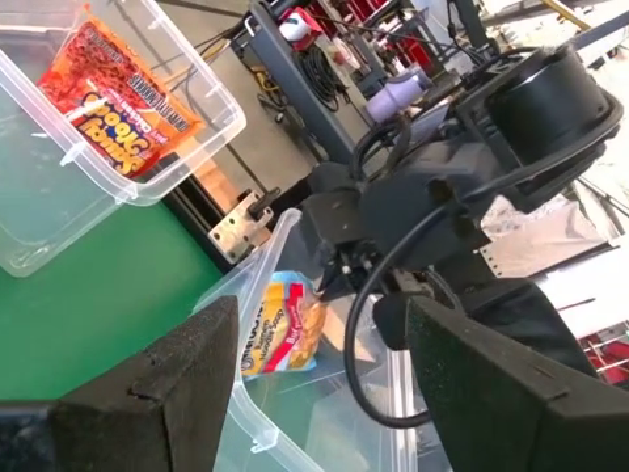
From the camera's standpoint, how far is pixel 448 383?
0.283 ft

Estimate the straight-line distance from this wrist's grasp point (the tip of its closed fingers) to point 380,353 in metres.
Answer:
0.364

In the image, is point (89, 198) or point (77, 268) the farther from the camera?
point (77, 268)

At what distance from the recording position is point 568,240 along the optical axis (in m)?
3.951

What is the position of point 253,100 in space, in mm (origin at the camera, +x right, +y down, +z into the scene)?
(-478, -1047, 3262)

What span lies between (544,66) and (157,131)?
1.095 ft

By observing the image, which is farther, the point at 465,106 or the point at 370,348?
the point at 370,348

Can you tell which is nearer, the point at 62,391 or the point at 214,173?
the point at 62,391

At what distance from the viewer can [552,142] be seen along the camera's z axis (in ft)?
0.866

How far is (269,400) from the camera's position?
463 millimetres

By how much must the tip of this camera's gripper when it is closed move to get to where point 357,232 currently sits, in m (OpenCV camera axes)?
(0.028, -0.023, 0.205)

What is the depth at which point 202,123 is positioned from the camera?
1.399ft

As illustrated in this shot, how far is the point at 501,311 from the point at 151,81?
1.322 m

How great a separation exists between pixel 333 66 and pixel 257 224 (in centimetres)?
52.5

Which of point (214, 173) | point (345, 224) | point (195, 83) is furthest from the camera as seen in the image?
point (214, 173)

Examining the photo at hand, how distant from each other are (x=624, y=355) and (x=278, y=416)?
4.789 metres

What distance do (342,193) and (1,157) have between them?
0.234 metres

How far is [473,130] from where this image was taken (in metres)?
0.272

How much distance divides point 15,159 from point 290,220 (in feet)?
0.750

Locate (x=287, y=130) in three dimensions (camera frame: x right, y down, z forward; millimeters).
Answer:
(-230, -869, 3504)

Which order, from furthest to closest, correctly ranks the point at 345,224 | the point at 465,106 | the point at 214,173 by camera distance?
1. the point at 214,173
2. the point at 345,224
3. the point at 465,106

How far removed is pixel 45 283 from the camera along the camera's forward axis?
0.323 metres

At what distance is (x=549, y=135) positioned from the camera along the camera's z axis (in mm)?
263

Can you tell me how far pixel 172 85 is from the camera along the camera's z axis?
437 mm

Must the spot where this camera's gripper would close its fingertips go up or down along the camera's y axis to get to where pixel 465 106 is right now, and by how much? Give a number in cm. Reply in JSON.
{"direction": "up", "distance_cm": 10.0}

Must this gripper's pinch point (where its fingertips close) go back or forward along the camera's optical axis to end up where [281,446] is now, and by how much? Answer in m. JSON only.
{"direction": "forward", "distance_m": 0.127}

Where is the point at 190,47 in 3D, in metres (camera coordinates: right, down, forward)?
(-0.127, -0.192, 0.425)
